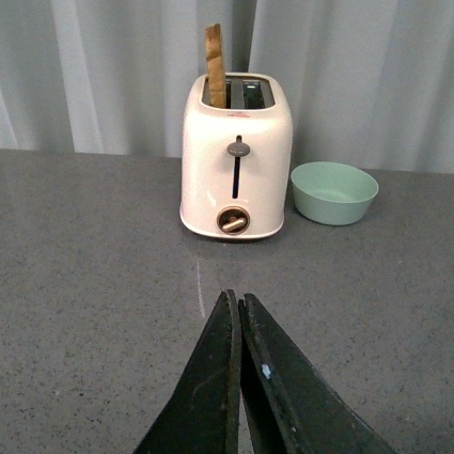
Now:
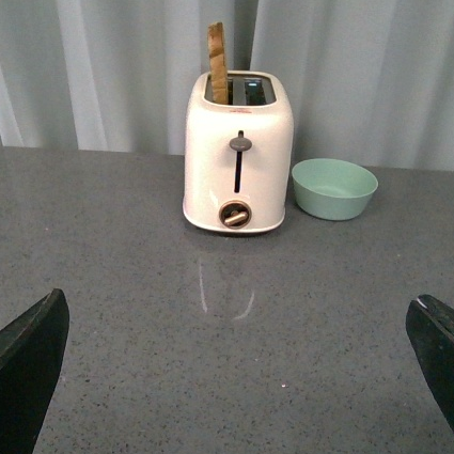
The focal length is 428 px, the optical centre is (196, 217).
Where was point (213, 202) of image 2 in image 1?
[210, 208]
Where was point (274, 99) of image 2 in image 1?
[272, 103]
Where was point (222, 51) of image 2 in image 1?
[220, 54]
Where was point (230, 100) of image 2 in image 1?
[228, 103]
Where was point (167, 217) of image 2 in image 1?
[164, 222]
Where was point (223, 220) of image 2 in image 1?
[221, 226]
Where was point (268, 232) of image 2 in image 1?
[267, 238]
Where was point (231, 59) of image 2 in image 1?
[229, 60]
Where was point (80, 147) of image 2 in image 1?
[76, 150]
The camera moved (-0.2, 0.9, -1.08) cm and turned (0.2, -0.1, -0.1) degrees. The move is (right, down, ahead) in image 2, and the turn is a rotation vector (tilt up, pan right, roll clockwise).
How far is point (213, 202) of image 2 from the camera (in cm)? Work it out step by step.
In image 1: (210, 208)
Lens distortion: small
Without the rotation = (210, 208) rotated by (-0.2, 0.1, 0.1) degrees = (211, 210)
Parallax in y = 210 − 202 = 8 px, too small to triangulate
Depth ≈ 52.0 cm
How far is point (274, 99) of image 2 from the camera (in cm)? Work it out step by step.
In image 1: (272, 103)
Lens distortion: small
Without the rotation = (272, 103) rotated by (-0.2, 0.1, 0.1) degrees = (273, 105)
Parallax in y = 105 − 99 = 6 px, too small to triangulate
Depth ≈ 52.5 cm
